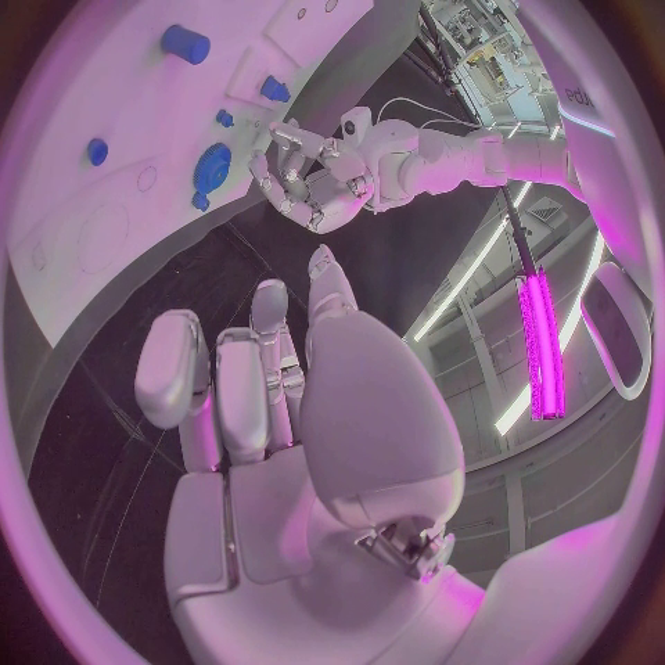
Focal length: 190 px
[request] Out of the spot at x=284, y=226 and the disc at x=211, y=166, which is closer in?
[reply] the disc at x=211, y=166
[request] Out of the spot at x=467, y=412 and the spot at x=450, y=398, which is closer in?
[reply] the spot at x=467, y=412
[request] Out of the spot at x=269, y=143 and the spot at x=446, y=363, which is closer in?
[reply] the spot at x=269, y=143
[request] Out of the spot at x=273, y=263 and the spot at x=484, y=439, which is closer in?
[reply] the spot at x=273, y=263
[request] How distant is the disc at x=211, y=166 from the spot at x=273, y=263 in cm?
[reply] 63.0 cm
